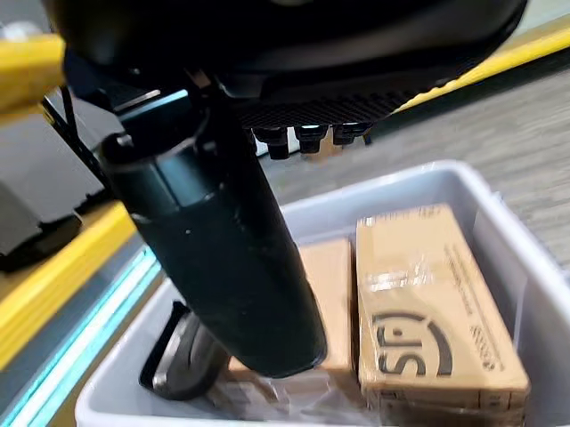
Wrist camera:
(1) I'd like the distance from the camera to pixel (x=215, y=193).
A. 21.3 cm B. 5.8 cm C. 9.0 cm D. 13.8 cm
Solution: B
(2) Compute the depth of pixel (x=199, y=255) in camera coordinates.
A. 11.2 cm B. 6.3 cm
Solution: B
(3) Need to know if pixel (x=440, y=46) is further from the camera than pixel (x=240, y=313).
A. Yes B. No
Solution: B
(4) Depth reading at pixel (x=323, y=67)?
A. 0.6 cm B. 5.1 cm C. 2.5 cm D. 1.3 cm
Solution: B
(5) please estimate depth for pixel (x=280, y=121)
A. 1.0 cm B. 7.5 cm C. 2.0 cm D. 3.9 cm
Solution: B
(6) What's the camera depth reading for pixel (x=292, y=274)?
A. 15.2 cm B. 7.9 cm
Solution: B
